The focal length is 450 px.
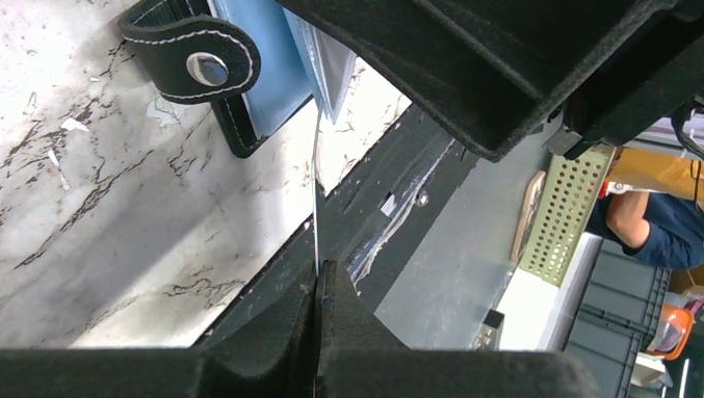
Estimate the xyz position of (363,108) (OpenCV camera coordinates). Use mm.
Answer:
(6, -47, 237)

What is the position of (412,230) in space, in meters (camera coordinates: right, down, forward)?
(0.045, 0.024, 0.340)

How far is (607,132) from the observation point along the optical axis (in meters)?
0.113

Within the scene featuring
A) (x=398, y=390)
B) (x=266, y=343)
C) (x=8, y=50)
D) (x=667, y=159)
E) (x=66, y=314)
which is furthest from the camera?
(x=667, y=159)

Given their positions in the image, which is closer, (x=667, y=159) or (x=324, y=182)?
(x=324, y=182)

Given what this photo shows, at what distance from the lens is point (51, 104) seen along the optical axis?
4.34 inches

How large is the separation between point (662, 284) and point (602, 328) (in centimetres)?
41.9

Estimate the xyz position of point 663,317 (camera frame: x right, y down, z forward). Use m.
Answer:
(1.563, 0.595, 2.247)

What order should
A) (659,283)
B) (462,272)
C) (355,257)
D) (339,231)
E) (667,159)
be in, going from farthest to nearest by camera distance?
(659,283) > (667,159) > (462,272) > (355,257) > (339,231)

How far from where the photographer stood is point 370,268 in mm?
296

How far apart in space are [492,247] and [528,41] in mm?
540

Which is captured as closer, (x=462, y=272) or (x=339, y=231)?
(x=339, y=231)

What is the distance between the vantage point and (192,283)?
0.169 meters

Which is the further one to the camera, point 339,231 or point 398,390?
point 339,231

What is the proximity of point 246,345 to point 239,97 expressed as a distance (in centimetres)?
9.9

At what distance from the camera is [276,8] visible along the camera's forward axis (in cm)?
15.2

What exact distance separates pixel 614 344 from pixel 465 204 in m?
2.182

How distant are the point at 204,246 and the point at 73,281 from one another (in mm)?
48

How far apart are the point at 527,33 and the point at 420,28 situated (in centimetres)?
2.6

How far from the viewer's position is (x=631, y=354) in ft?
6.898

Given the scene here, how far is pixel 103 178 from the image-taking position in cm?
12.7

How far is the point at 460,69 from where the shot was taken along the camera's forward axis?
120 mm

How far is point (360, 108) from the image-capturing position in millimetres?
234
